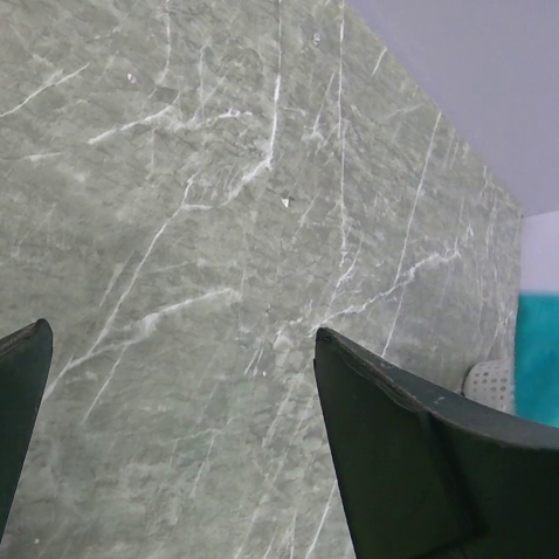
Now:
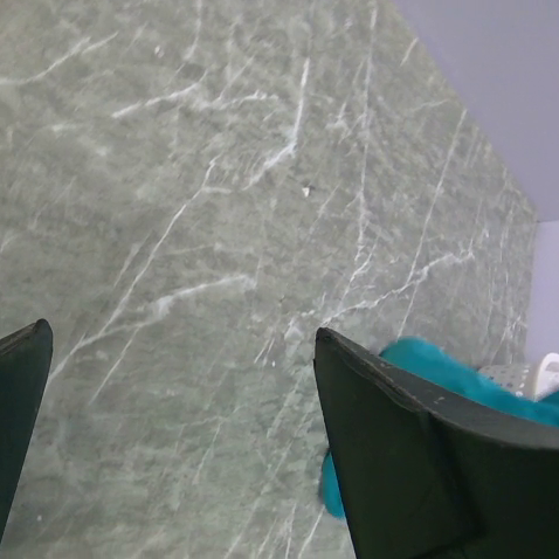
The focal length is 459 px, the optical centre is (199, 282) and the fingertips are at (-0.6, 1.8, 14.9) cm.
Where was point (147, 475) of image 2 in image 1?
[143, 492]
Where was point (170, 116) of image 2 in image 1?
[145, 139]
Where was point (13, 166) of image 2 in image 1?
out of view
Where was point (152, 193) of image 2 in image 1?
[132, 214]
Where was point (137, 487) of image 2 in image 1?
[134, 503]
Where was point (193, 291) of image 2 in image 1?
[179, 307]
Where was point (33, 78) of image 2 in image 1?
[9, 112]
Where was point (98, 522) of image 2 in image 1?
[97, 541]
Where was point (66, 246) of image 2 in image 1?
[49, 271]
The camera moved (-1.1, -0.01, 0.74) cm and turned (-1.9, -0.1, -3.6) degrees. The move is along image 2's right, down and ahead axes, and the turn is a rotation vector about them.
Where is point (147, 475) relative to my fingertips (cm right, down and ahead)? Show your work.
In image 1: (143, 492)
Lens distortion: small
Without the rotation = (143, 492) rotated by (1.9, 0.1, 3.6) degrees = (132, 470)
Parallax in x = 132 - 147 = -15 px
Pixels from centre = 132 - 199 = -67 px
Depth = (focal length * move right - pixels from centre * move ahead) / parallax = (459 * (-1.1) - (-67) * 0.74) / (-15) = (-504.9 - (-49.58)) / (-15) = -455.32 / (-15) = 30.4 cm
Right of the camera = (x - centre x) * depth / focal length = (147 - 199) * 30.4 / 459 = -3.4 cm
Down from the camera = (y - centre y) * depth / focal length = (475 - 282) * 30.4 / 459 = 12.8 cm
From the fingertips = (right, down, depth) - fingertips = (-3.4, 12.8, 30.4) - (-0.6, 1.8, 14.9) = (-2.8, 11.0, 15.5) cm
Between the fingers? no
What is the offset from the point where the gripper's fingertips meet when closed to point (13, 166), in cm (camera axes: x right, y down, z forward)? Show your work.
In image 1: out of view, so can't triangulate
Depth by eye ≈ 25.9 cm
Right of the camera = (x - centre x) * depth / focal length = (13 - 199) * 25.9 / 459 = -10.5 cm
Down from the camera = (y - centre y) * depth / focal length = (166 - 282) * 25.9 / 459 = -6.5 cm
From the fingertips = (right, down, depth) - fingertips = (-10.5, -6.5, 25.9) - (-0.6, 1.8, 14.9) = (-9.9, -8.3, 11.0) cm
Between the fingers? no
